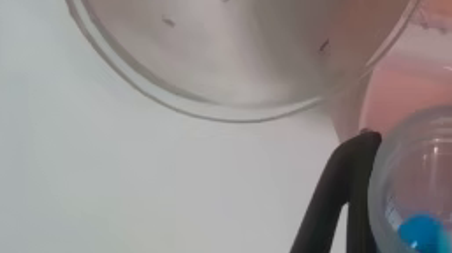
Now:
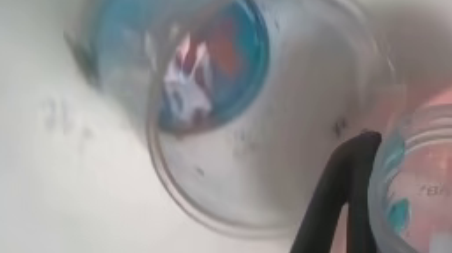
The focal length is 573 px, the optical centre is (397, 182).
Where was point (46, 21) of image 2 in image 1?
out of view
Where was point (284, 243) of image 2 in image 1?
[285, 107]
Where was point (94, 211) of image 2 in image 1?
[41, 68]
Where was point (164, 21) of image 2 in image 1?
out of view
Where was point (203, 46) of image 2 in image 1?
out of view
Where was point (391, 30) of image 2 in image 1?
out of view
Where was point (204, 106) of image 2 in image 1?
out of view
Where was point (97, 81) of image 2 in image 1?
out of view
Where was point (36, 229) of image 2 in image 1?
out of view
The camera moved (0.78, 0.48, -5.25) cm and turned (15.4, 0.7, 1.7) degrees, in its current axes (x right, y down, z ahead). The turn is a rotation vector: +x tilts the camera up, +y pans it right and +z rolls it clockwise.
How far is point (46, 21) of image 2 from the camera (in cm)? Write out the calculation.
Match in image 1: out of view, so can't triangulate
Depth by eye ~ 21.3 cm
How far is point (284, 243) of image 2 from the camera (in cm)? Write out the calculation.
Match in image 1: (285, 107)
Lens distortion: small
Corrected for the turn = (285, 107) rotated by (-15.4, -0.7, -1.7) degrees = (278, 265)
Parallax in y = 265 - 243 = 22 px
Pixels from centre = 265 - 182 = 83 px
Depth = (focal length * move down - pixels from centre * move ahead) / parallax = (573 * 0.48 - 83 * (-5.25)) / 22 = (275.04 - (-435.75)) / 22 = 710.79 / 22 = 32.3 cm
